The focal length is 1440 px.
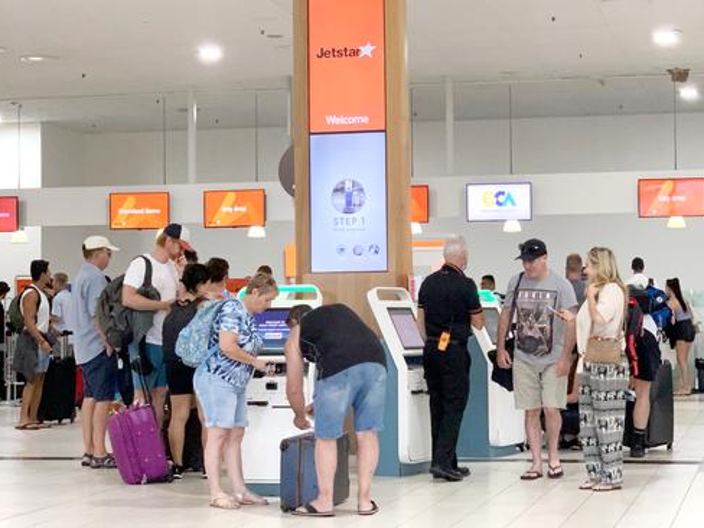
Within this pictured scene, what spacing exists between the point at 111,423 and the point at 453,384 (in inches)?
83.8

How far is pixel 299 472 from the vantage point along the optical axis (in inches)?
298

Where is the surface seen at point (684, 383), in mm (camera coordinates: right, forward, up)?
(4076, 17572, -1459)

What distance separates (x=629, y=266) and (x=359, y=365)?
1547cm

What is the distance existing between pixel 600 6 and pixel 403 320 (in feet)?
18.9

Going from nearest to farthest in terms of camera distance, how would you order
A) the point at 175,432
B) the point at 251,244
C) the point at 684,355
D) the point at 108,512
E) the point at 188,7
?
the point at 108,512 → the point at 175,432 → the point at 188,7 → the point at 684,355 → the point at 251,244

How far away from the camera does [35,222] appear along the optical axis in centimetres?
1945

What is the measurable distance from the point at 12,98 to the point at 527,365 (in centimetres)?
1279

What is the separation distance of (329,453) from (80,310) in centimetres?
321

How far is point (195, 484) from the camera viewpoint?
9005 mm

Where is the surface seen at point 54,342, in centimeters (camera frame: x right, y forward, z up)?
(-302, 1468, -80)

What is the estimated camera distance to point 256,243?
2358cm

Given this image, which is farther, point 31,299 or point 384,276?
point 31,299

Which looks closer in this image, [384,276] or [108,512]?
[108,512]

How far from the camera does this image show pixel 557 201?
58.4ft

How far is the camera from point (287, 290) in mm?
8990

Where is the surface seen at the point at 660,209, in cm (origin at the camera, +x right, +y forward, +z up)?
(373, 1738, 66)

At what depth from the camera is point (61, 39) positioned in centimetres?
1546

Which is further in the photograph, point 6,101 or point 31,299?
point 6,101

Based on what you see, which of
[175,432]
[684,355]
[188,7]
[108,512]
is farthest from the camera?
[684,355]

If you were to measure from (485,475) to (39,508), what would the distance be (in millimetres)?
2893

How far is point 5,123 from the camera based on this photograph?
22.6 m

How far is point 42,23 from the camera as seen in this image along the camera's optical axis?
14.6m
